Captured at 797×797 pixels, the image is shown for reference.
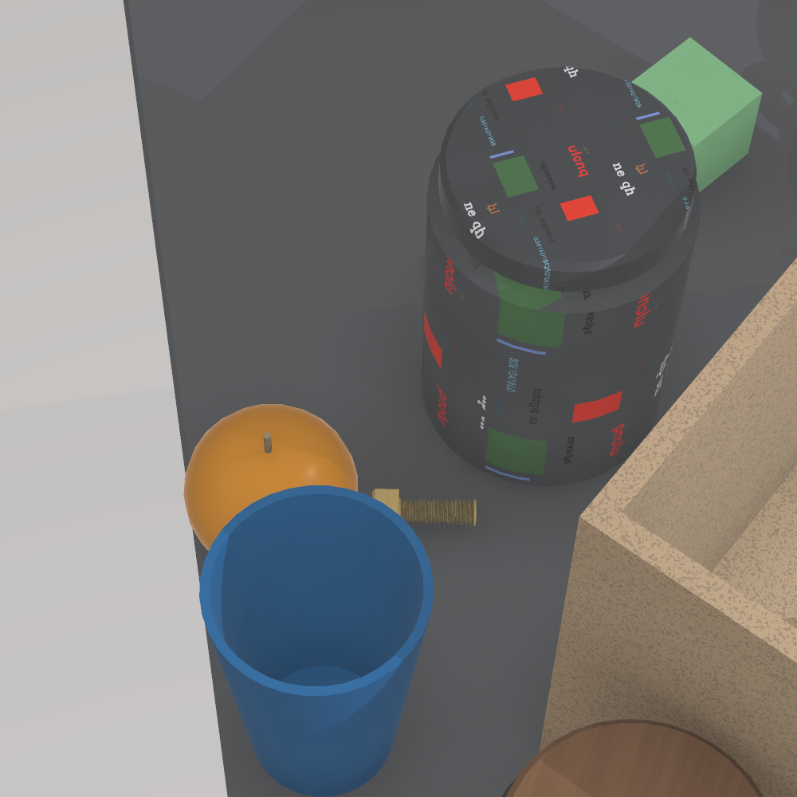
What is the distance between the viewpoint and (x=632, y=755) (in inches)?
25.08

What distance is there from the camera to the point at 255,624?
2.364 ft

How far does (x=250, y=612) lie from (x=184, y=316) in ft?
0.546

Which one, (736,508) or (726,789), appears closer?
(726,789)

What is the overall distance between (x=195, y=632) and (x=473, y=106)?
0.812 meters

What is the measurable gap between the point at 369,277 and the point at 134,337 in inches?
30.12

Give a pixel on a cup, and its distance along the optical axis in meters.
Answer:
(318, 625), 0.742 meters

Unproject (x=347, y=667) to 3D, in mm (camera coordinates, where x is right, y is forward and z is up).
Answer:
(-18, 761, -92)

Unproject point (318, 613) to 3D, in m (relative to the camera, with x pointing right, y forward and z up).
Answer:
(-0.027, 0.736, -0.071)

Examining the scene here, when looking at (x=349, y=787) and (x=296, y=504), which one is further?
(x=349, y=787)

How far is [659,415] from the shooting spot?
82.1 cm

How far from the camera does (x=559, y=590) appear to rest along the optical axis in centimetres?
78.3

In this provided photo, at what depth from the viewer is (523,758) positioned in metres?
0.751

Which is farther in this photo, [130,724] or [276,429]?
[130,724]

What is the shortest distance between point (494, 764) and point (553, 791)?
119 mm

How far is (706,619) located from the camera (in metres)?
0.600

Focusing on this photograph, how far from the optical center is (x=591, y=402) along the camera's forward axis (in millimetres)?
752

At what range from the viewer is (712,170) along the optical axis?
0.869 m
